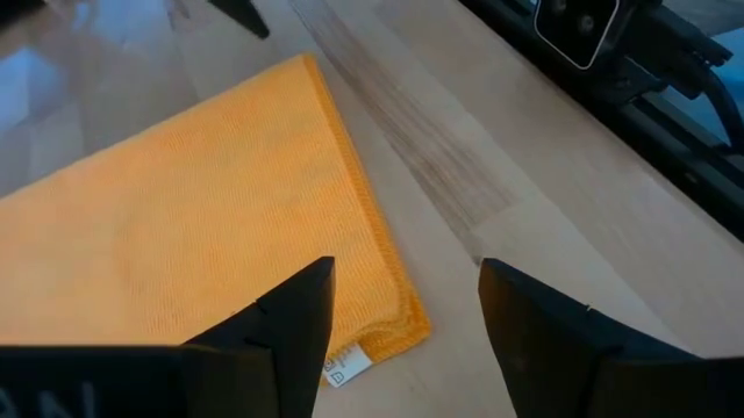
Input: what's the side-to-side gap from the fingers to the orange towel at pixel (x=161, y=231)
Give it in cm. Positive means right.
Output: -14
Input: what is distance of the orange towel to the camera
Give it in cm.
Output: 23
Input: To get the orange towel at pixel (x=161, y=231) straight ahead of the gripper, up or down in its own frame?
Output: down
